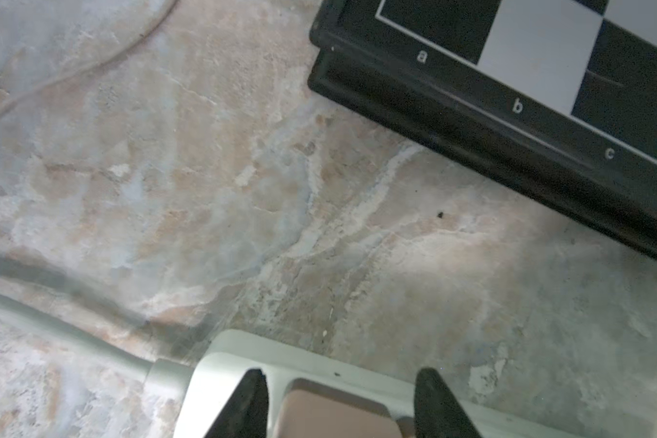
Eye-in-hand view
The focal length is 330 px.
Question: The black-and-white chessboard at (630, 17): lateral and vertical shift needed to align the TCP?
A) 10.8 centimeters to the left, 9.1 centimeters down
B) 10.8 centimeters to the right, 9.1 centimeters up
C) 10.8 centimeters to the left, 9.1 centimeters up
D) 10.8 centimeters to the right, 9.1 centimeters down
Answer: B

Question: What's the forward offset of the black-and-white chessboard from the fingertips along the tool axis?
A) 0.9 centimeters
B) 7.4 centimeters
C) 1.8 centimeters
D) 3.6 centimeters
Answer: B

